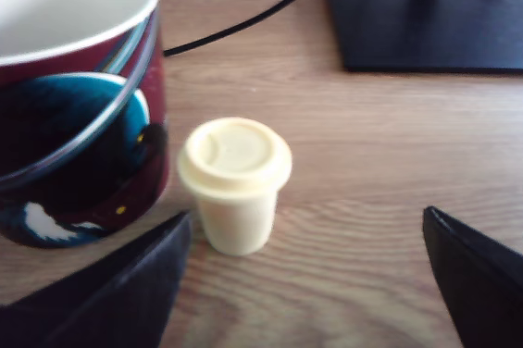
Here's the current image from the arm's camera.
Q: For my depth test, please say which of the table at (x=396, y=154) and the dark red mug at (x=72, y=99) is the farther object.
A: The table.
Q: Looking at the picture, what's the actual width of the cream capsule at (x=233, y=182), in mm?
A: 35mm.
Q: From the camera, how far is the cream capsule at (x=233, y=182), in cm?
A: 12.6cm.
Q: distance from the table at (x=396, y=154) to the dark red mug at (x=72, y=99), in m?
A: 0.145m.
